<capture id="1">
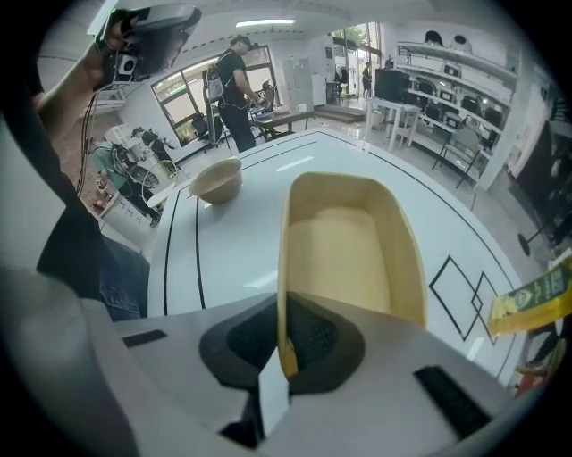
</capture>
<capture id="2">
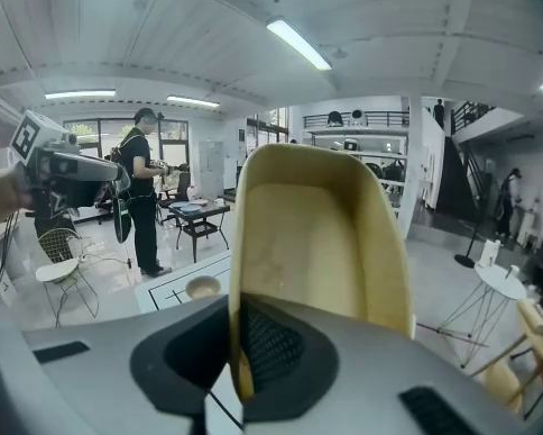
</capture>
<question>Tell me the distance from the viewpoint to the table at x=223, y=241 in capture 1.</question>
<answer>19.8 cm</answer>
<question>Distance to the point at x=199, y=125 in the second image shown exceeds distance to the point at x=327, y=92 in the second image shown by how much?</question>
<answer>151.4 cm</answer>
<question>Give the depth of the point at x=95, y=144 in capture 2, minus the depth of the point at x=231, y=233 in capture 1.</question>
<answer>241.7 cm</answer>
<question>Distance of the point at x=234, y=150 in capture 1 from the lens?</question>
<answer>273.7 cm</answer>
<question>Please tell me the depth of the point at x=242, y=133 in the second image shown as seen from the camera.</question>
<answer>563.2 cm</answer>
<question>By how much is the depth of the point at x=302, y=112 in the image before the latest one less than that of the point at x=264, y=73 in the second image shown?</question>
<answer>121.3 cm</answer>
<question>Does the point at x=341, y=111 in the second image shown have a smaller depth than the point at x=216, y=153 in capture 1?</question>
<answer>no</answer>
